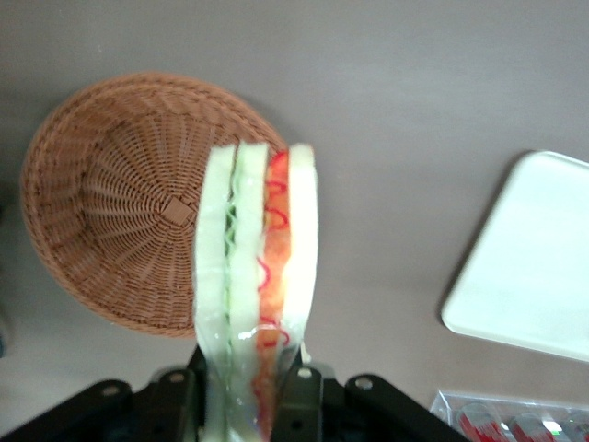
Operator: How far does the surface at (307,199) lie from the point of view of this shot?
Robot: The camera is 12.5 centimeters from the surface at (307,199).
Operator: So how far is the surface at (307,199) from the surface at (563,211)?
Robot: Around 46.9 centimeters.
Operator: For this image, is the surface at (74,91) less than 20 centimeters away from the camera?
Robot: No
